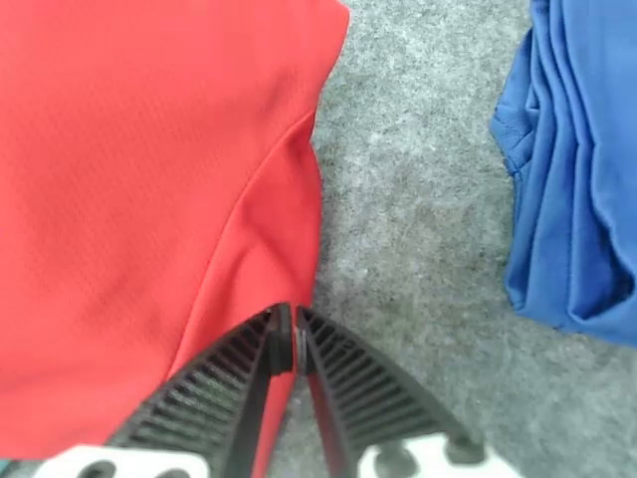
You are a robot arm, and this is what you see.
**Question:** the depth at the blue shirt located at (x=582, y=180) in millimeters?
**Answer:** I'd estimate 157 millimetres.

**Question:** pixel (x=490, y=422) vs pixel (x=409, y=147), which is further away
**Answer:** Pixel (x=409, y=147), by depth.

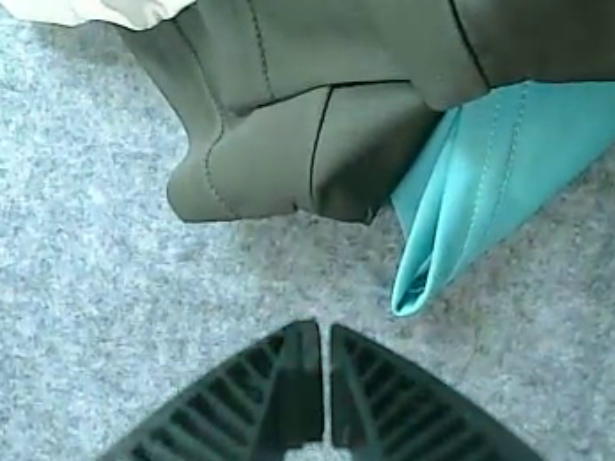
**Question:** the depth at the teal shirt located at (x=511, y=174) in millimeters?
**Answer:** I'd estimate 200 millimetres.

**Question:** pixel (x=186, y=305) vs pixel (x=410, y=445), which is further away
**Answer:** Pixel (x=186, y=305), by depth.

